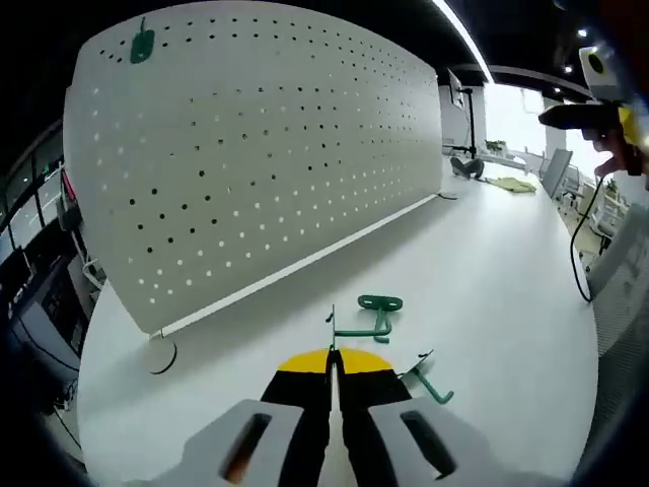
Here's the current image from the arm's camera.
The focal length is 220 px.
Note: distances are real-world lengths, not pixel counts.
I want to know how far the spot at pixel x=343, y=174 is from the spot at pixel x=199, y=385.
approx 30.8 centimetres

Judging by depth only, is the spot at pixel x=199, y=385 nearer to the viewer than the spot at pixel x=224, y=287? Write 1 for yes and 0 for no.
1

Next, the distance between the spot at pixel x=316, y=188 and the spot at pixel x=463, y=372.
My estimate is 26.4 centimetres.

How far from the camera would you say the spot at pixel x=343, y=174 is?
Its depth is about 29.2 centimetres.

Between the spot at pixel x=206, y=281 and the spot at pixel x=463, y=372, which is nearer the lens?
the spot at pixel x=463, y=372

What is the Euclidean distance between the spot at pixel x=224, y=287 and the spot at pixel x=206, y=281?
Roughly 2.5 centimetres in a straight line.

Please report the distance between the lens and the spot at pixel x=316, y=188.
It's about 27.2 centimetres away.

